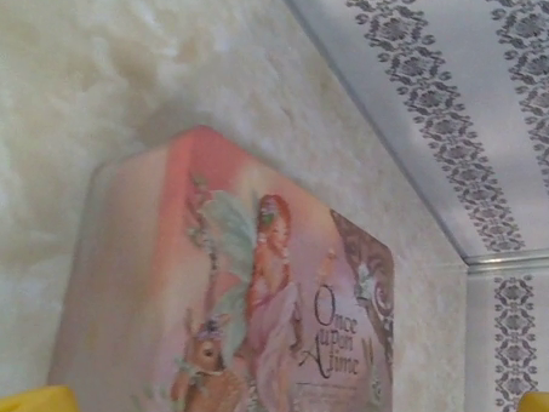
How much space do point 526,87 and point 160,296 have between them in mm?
557

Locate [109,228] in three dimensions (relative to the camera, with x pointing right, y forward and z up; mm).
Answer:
(-88, 258, -12)

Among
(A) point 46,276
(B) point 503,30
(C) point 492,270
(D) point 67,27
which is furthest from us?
(C) point 492,270

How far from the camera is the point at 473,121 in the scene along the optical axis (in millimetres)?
651

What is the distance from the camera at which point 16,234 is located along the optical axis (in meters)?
0.246

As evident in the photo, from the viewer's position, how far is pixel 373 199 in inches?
23.75

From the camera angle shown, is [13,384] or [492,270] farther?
[492,270]

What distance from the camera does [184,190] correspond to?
228 mm

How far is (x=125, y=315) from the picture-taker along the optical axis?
217 millimetres

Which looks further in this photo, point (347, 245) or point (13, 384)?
point (347, 245)

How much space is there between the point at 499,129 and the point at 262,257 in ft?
1.708

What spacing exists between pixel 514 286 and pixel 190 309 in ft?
2.830

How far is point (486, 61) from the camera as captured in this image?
22.33 inches

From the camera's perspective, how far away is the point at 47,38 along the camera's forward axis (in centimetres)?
28.0

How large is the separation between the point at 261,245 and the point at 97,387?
0.356 ft

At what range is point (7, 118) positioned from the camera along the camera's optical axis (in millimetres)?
253

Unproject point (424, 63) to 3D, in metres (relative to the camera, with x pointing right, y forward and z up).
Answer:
(0.184, 0.586, 0.173)

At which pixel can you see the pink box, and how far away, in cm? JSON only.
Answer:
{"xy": [241, 322], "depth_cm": 24.2}
